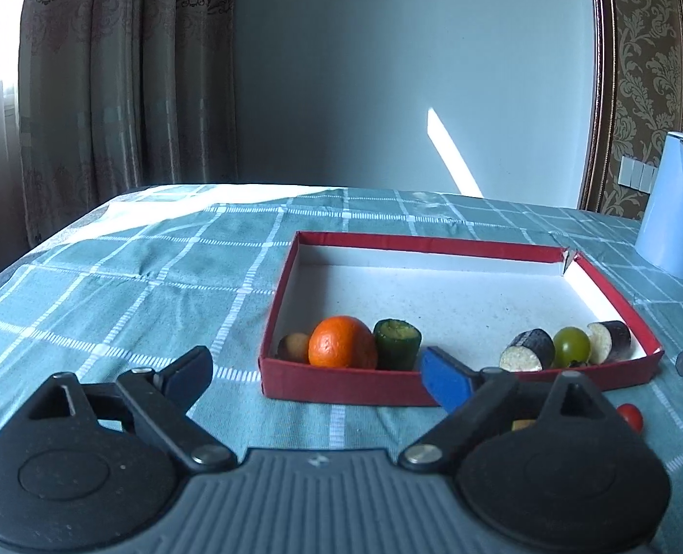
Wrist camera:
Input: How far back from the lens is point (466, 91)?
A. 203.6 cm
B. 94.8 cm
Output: B
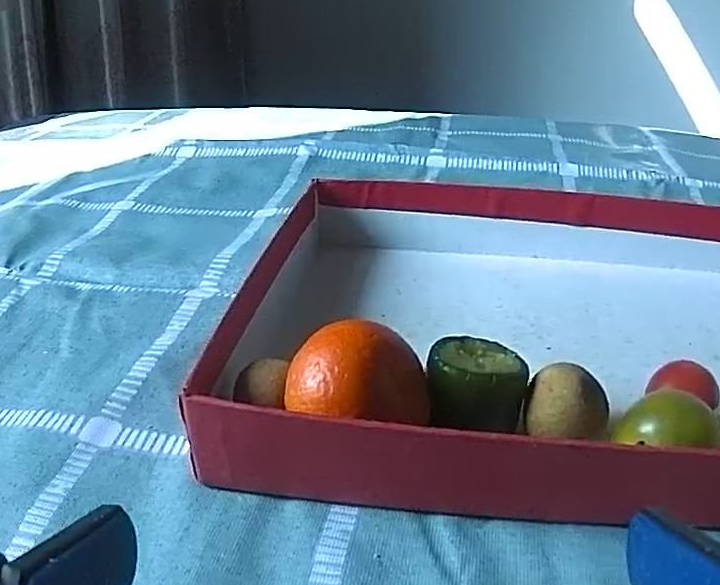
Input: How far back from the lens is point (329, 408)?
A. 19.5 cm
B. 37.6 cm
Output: A
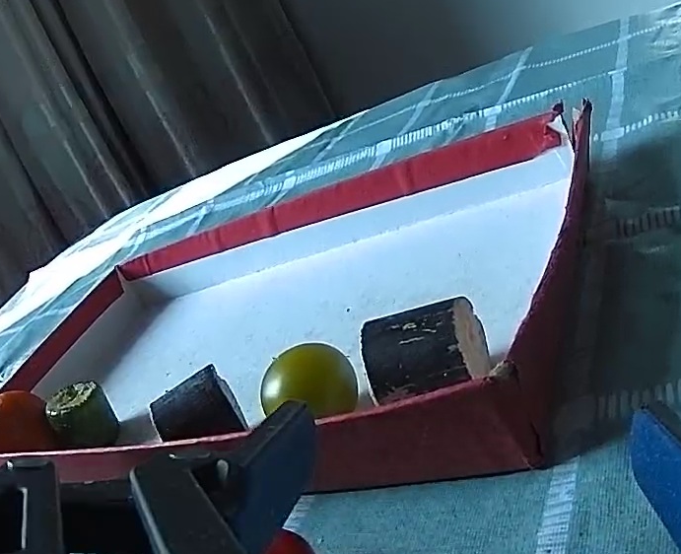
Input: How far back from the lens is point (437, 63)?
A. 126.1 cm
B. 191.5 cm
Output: A
